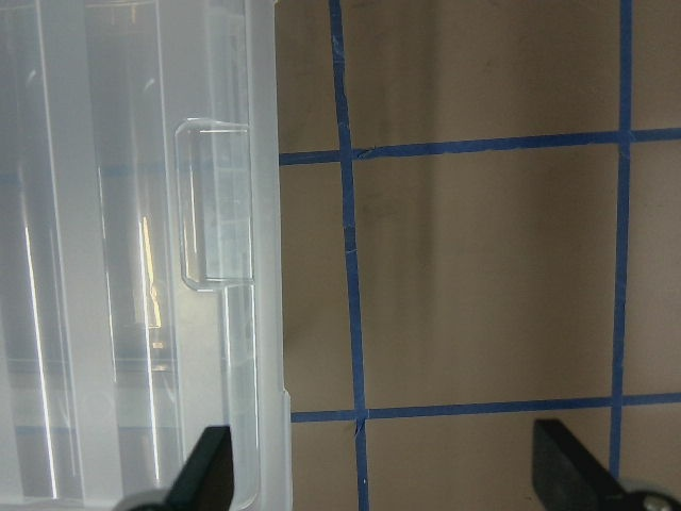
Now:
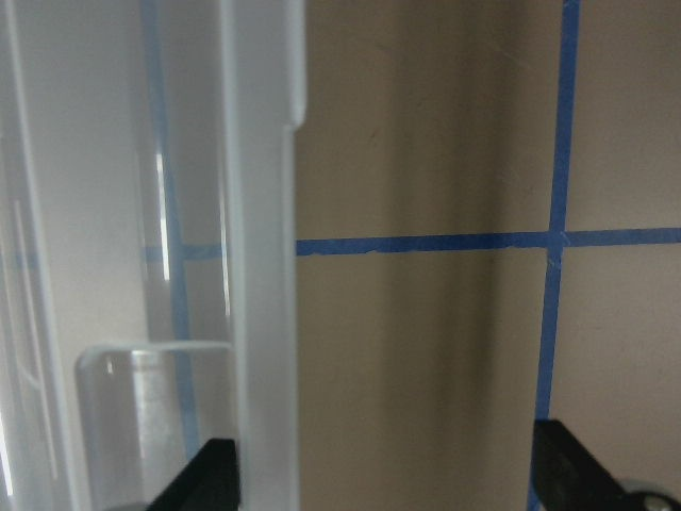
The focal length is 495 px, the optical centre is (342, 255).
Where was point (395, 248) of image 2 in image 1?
[504, 147]
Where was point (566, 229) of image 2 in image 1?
[632, 128]
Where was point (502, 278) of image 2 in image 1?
[585, 167]
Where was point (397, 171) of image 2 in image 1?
[505, 89]
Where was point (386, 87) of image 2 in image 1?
[497, 30]
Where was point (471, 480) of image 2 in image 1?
[567, 334]
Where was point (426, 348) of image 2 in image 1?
[529, 224]
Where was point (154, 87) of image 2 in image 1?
[338, 38]
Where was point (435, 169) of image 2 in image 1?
[533, 87]
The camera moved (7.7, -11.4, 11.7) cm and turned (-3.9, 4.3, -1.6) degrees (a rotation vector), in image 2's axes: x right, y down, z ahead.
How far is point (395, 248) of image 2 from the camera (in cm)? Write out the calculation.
In image 1: (504, 147)
Lens distortion: small
Without the rotation = (504, 147) rotated by (3.9, -4.3, 1.6) degrees = (470, 118)
Parallax in y = 118 - 248 = -130 px
Pixels from centre = 118 - 255 = -137 px
Depth = (focal length · move down - pixels from centre · move ahead) / parallax = (495 · (-11.4) - (-137) · 11.7) / (-130) = (-5643 - (-1602.9)) / (-130) = -4040.1 / (-130) = 31.1 cm
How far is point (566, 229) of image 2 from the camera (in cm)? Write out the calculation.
In image 1: (632, 128)
Lens distortion: small
Without the rotation = (632, 128) rotated by (3.9, -4.3, 1.6) degrees = (593, 105)
Parallax in y = 105 - 229 = -124 px
Pixels from centre = 105 - 255 = -150 px
Depth = (focal length · move down - pixels from centre · move ahead) / parallax = (495 · (-11.4) - (-150) · 11.7) / (-124) = (-5643 - (-1755)) / (-124) = -3888 / (-124) = 31.4 cm
